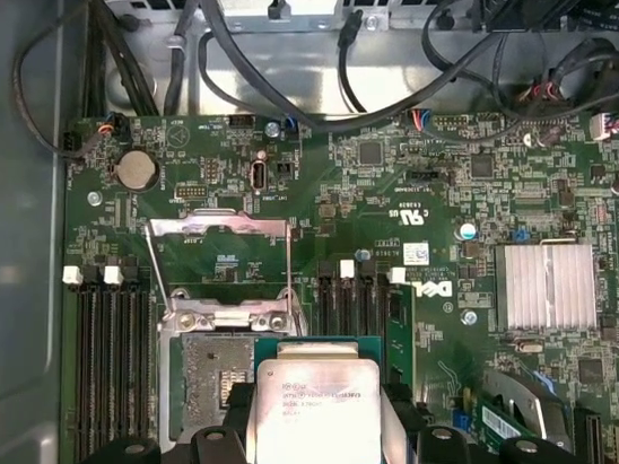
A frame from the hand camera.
How much is the distance from the square silvery-topped cpu seen at (316, 420) to pixel (378, 168)? I need it in centimeters. Answer in a sentence.
I'd say 13.3 centimeters.

Which one is more in the foreground, pixel (573, 129) or the square silvery-topped cpu seen at (316, 420)? Answer in a sentence.
I'd say the square silvery-topped cpu seen at (316, 420).

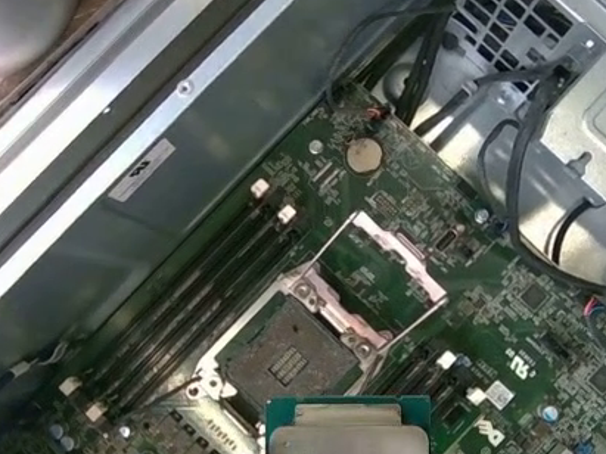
How much is the distance from pixel (14, 148) to the cpu cover seen at (387, 271)? I need it in centimeters. Answer in a sentence.
I'd say 24.2 centimeters.

Which one is more in the foreground, pixel (102, 121) or the cpu cover seen at (387, 271)? Answer in a sentence.
I'd say pixel (102, 121).

